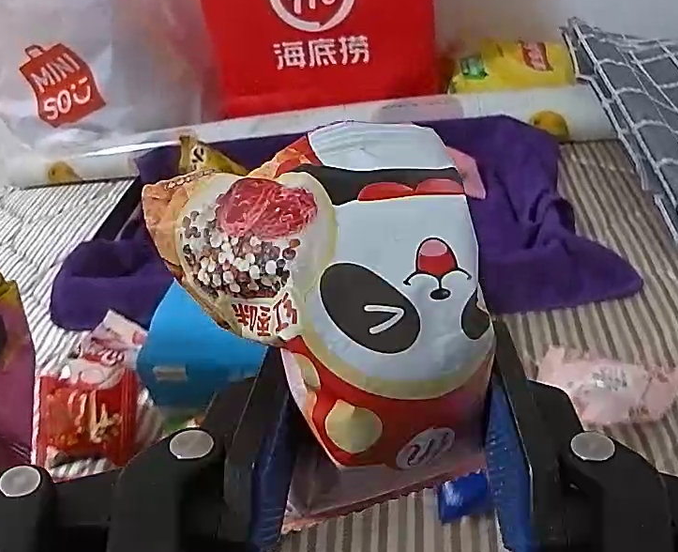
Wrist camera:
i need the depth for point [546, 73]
535 mm
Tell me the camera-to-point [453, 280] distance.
87 mm
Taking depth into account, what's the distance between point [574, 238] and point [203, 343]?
222 mm
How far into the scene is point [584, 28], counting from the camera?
472 mm
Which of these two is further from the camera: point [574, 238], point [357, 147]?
point [574, 238]
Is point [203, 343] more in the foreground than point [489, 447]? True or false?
false
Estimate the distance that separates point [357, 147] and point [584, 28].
483 mm
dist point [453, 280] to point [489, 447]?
34 mm
